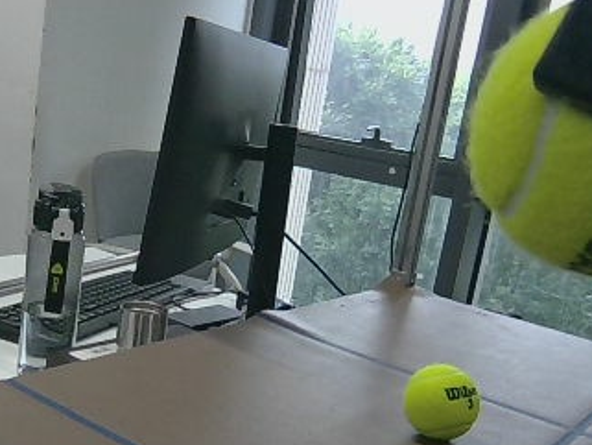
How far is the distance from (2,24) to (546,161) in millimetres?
2357

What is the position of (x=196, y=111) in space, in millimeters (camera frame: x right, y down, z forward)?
(-121, -133, 1046)

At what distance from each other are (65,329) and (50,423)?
35.1 centimetres

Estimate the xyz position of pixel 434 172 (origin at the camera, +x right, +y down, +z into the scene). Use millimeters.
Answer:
(211, -75, 1367)

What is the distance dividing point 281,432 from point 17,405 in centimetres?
22.7

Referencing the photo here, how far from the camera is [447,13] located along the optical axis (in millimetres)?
1315

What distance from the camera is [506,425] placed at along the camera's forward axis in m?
0.853

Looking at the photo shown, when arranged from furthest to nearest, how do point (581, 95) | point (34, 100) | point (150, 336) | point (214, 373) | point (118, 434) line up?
point (34, 100)
point (150, 336)
point (214, 373)
point (118, 434)
point (581, 95)

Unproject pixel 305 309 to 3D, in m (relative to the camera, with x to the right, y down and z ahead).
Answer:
(0.013, 0.119, 1.176)

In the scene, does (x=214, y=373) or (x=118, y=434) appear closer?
(x=118, y=434)

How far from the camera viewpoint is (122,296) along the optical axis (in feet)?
4.549

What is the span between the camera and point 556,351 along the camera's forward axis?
117.0 centimetres

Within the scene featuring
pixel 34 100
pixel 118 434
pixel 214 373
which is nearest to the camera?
pixel 118 434

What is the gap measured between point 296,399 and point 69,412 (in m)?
0.228

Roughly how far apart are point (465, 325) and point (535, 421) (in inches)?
13.80

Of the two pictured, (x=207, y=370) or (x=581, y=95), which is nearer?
(x=581, y=95)

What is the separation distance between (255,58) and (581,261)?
106.6 centimetres

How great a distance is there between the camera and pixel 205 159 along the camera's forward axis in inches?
44.01

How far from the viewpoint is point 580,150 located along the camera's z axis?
7.40 inches

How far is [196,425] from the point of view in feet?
2.364

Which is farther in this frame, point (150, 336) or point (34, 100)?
point (34, 100)

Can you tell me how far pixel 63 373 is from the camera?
0.782m

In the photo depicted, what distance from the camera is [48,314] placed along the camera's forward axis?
99.8 cm
